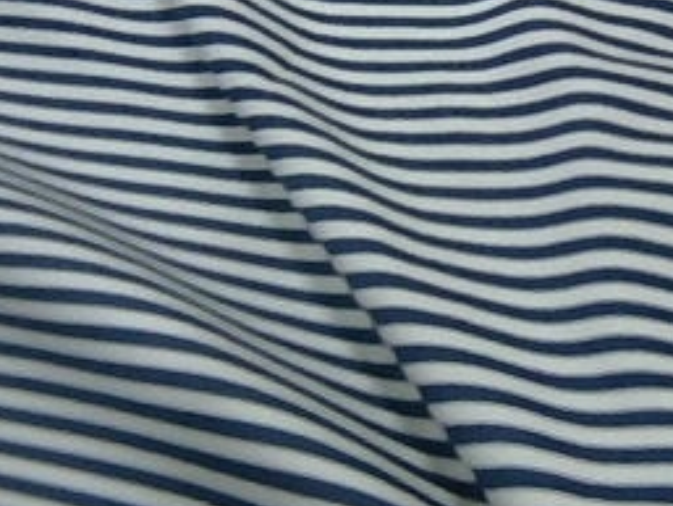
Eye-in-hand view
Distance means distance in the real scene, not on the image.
**how far is it the spot at pixel (286, 444) to the spot at pixel (281, 292)
Roughly is fine. Reply in plain English.**
The distance from the spot at pixel (286, 444) to the spot at pixel (281, 292) is 0.04 m.

**Next, the distance between the spot at pixel (265, 331) and the spot at pixel (223, 195). Roughly is fine. Reply in plain English.**
A string stretched from the spot at pixel (265, 331) to the spot at pixel (223, 195) would measure 0.03 m.

**How much distance lies between the spot at pixel (391, 182) and the spot at pixel (234, 27), point to point? Roughly is fine. Reply in plain English.**
The estimated distance from the spot at pixel (234, 27) to the spot at pixel (391, 182) is 0.05 m.

**Range to the spot at pixel (265, 331)? Roughly is fine. Reply in plain English.**
The spot at pixel (265, 331) lies at roughly 0.25 m from the camera.

**What's the range from the camera to the spot at pixel (286, 444)? Roughly is fine. Reply in plain English.**
The spot at pixel (286, 444) is at a depth of 0.23 m.

**how far away is the spot at pixel (234, 27) from the camera in this shot
Roughly is fine. Reply in plain English.**
The depth of the spot at pixel (234, 27) is 0.27 m.

**What is the distance between the camera and the spot at pixel (129, 470)? Roughly is fine. Reply in plain English.**
The distance between the lens and the spot at pixel (129, 470) is 0.24 m.

**Where along the depth axis is the spot at pixel (281, 292), counting from the camera? Roughly is fine. Reply in plain English.**
The image puts the spot at pixel (281, 292) at a depth of 0.25 m.

